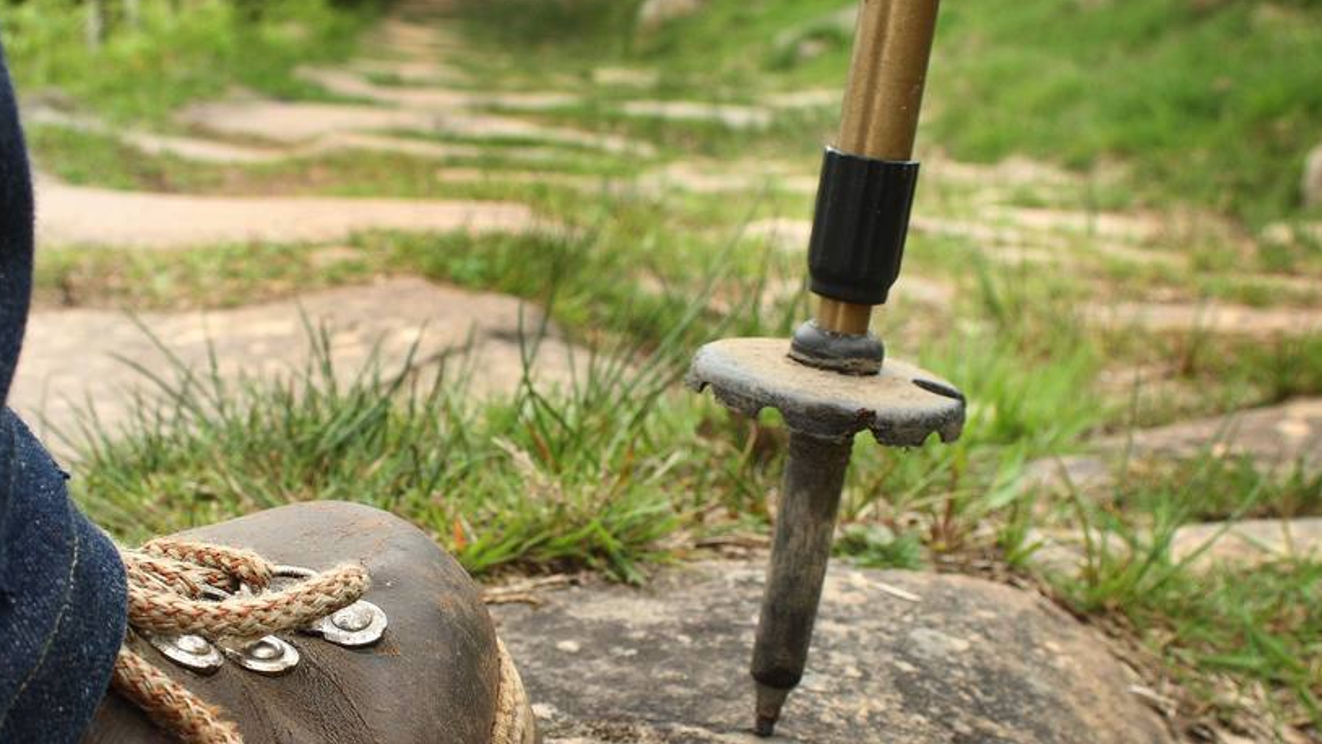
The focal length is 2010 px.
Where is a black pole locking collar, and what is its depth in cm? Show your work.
Position in the image: (855, 252)
Edge pixels: (833, 369), (872, 158)
Size in pixels = sqrt((872 - 833)^2 + (369 - 158)^2) = 215 px
Actual size: about 5.6 cm
Depth = focal length * actual size / size in pixels = 2010 * 5.6 / 215 = 52.4 cm
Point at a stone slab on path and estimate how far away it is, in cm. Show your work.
Position in the image: (272, 346)
Edge pixels: (18, 374), (552, 333)
Size in pixels = sqrt((552 - 18)^2 + (374 - 333)^2) = 536 px
Actual size: about 32.5 cm
Depth = focal length * actual size / size in pixels = 2010 * 32.5 / 536 = 121.9 cm
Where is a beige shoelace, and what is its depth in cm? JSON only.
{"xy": [213, 735], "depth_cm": 45.0}
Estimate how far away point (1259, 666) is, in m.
0.760
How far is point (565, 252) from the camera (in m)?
1.295
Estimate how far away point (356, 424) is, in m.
0.835
